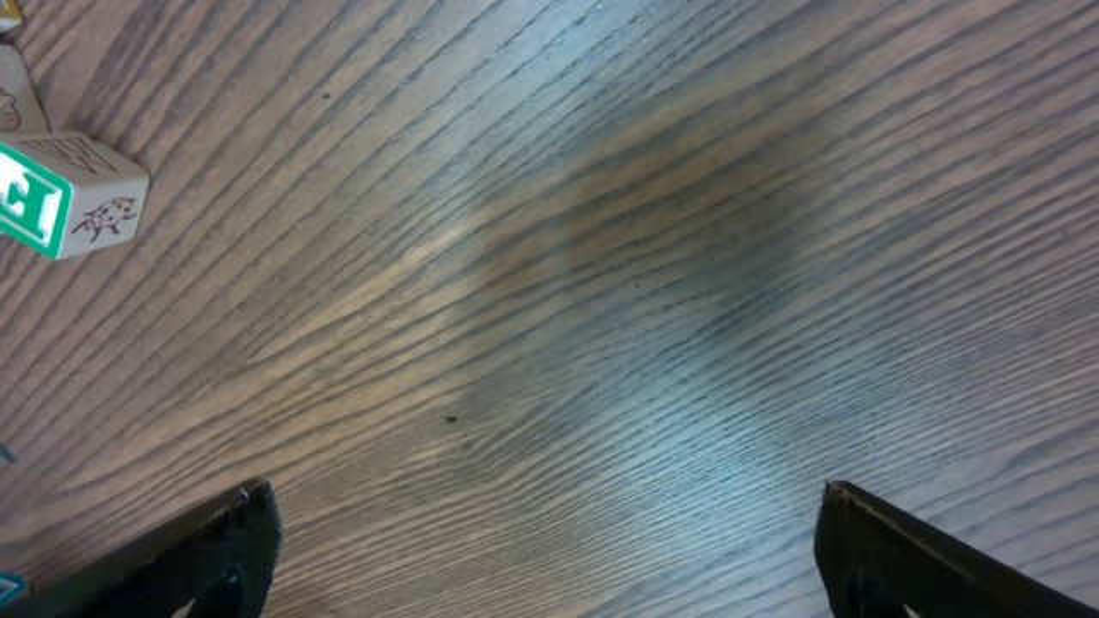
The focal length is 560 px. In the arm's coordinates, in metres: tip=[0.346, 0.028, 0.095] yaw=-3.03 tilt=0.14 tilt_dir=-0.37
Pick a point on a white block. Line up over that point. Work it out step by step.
White block: at (74, 187)
Going straight down, the gripper lands at: (584, 301)
Offset right in the image ~ -0.159 m
Offset up in the image ~ 0.040 m
Image right, in the arm's axes = (cos(yaw), sin(yaw)) = (cos(-3.03), sin(-3.03)) = (-0.994, -0.111)
Image up, in the arm's axes = (-sin(yaw), cos(yaw)) = (0.111, -0.994)
Move = offset right * image right + offset up * image up = -0.159 * (-0.994, -0.111) + 0.040 * (0.111, -0.994) = (0.162, -0.022) m
New position = tip + move = (0.346, 0.028) + (0.162, -0.022) = (0.508, 0.006) m
Length of the move = sqrt(0.162**2 + (-0.022)**2) = 0.163 m
Lined up before moving (within 0.02 m)? 0.163 >= 0.02, so no
